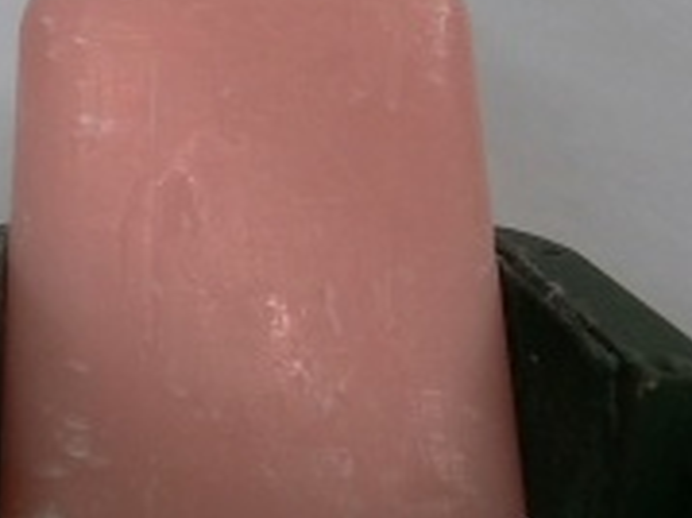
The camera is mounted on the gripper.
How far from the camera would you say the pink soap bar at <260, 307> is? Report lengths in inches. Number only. 3.0
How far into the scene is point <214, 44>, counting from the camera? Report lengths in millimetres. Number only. 79
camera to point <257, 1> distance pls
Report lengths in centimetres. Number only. 8.1
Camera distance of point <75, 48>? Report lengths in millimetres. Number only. 77
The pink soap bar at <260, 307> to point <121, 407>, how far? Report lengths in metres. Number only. 0.015
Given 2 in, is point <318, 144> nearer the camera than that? no
